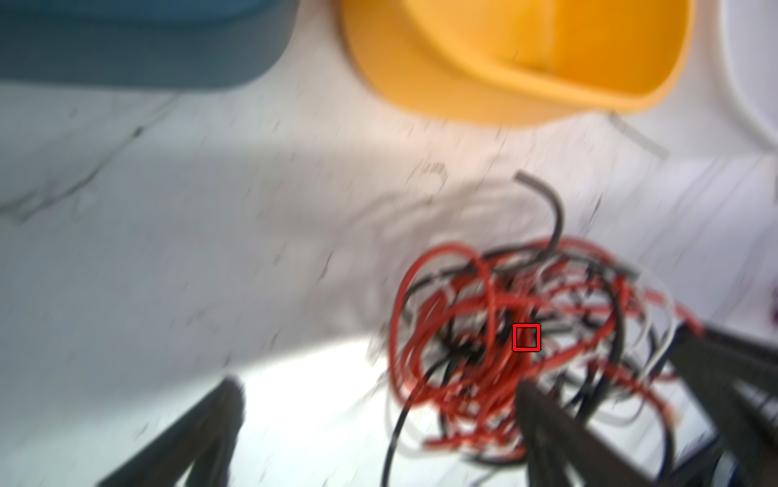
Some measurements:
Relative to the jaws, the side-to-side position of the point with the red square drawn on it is 6.6cm right.
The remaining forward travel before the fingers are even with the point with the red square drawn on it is 3.0cm.
